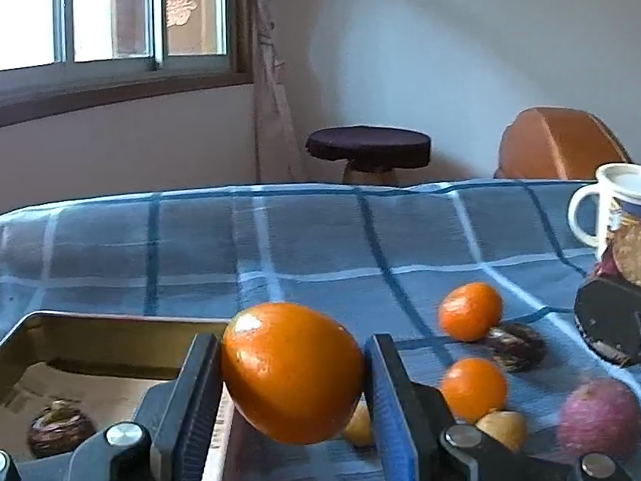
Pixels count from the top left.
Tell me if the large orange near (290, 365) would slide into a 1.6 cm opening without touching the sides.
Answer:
no
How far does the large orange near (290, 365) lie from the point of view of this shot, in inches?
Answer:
4.1
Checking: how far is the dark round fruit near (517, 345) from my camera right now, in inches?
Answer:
10.5
